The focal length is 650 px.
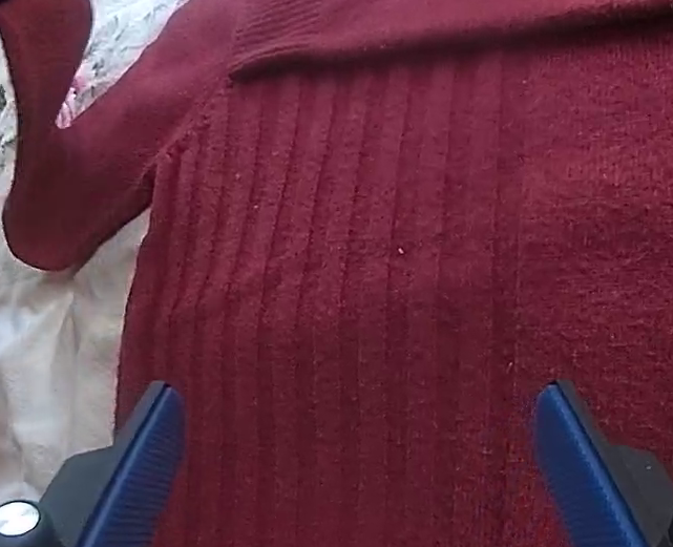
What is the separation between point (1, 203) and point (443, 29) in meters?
0.48

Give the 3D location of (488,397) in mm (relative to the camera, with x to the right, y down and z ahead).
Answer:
(54, 45, 225)

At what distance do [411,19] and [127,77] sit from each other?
0.27 metres

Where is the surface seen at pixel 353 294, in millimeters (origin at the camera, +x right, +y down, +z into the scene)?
(7, 9, 274)

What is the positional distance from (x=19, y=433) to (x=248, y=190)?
272 millimetres

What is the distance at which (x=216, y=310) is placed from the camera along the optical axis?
12.53 inches

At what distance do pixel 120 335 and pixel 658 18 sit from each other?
0.33 metres

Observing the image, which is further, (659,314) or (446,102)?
(446,102)

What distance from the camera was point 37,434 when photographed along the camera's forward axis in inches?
16.45

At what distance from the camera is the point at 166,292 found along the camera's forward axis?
1.154 ft

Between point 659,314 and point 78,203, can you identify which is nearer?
point 659,314

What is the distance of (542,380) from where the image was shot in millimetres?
212

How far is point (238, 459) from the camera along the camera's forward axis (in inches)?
11.53

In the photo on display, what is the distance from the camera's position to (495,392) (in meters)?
0.23

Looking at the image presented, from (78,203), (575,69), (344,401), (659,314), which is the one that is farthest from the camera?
(78,203)

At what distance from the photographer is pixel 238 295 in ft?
1.03

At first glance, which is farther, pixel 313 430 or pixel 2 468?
pixel 2 468

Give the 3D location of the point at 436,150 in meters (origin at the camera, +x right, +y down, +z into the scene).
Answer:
(0.042, -0.051, 0.265)

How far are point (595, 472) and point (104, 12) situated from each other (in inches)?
24.97

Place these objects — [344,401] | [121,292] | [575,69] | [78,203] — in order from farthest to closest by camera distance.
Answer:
[78,203], [121,292], [344,401], [575,69]

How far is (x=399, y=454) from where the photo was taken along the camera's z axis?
244 mm

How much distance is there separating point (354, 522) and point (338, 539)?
1.0 cm

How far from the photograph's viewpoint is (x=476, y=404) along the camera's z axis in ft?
0.75
